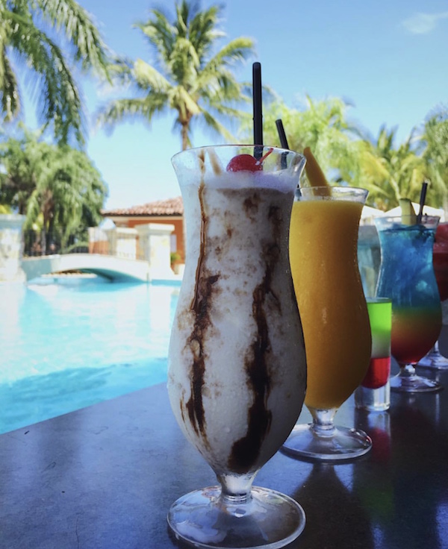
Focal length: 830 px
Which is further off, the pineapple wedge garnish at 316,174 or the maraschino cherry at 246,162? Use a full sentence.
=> Of the pineapple wedge garnish at 316,174 and the maraschino cherry at 246,162, the camera is farther from the pineapple wedge garnish.
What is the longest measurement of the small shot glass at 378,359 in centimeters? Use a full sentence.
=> The actual length of the small shot glass at 378,359 is close to 9.2 cm.
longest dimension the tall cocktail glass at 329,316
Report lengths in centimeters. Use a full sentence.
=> The longest side of the tall cocktail glass at 329,316 is approximately 19.4 cm.
